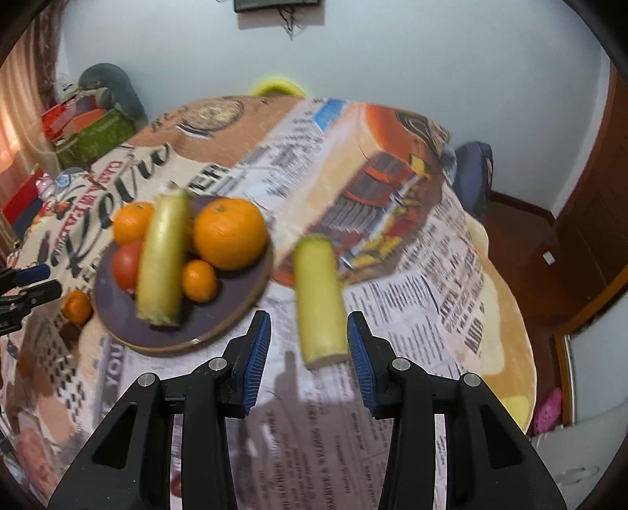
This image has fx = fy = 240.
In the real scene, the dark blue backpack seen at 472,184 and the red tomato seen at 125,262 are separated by 131 cm, point to point.
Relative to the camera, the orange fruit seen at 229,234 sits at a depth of 18 cm.
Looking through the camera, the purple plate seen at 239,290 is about 19 cm away.
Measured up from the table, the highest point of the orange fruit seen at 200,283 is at 3 cm.
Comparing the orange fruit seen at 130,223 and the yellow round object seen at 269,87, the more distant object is the yellow round object.
